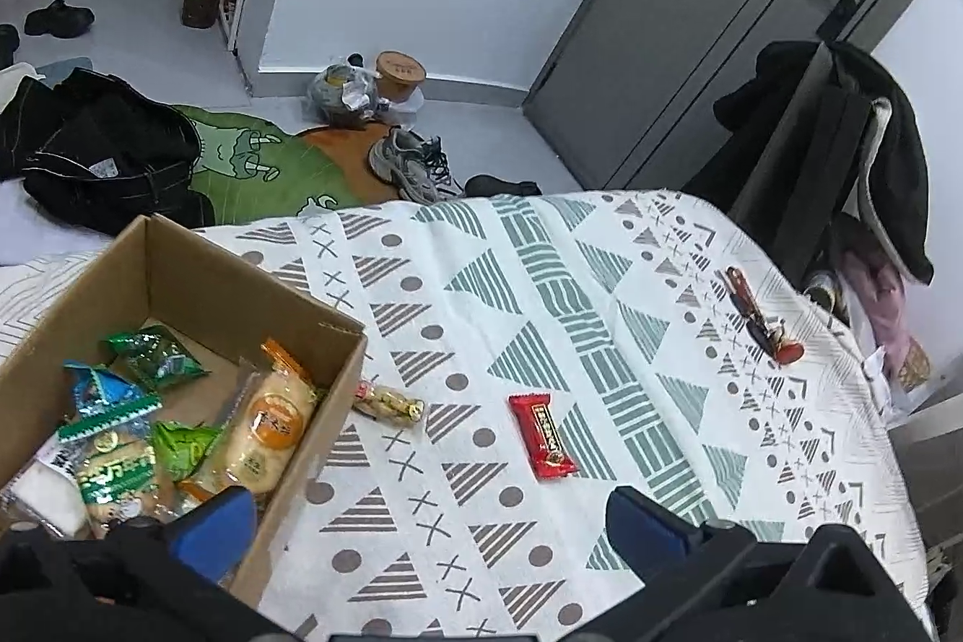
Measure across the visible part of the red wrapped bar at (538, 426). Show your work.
Physical size ~ 6.8 cm
Edge pixels: (527, 394), (558, 478)
Size in pixels = sqrt((558 - 527)**2 + (478 - 394)**2) = 90 px
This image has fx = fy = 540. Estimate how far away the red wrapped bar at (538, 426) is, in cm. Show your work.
Depth = focal length * physical size / size in pixels = 540 * 6.8 / 90 = 40.8 cm
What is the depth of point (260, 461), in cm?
26.5
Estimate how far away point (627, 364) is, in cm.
47.7
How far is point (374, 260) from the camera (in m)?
0.431
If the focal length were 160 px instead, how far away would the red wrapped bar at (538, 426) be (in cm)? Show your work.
Depth = focal length * physical size / size in pixels = 160 * 6.8 / 90 = 12.1 cm
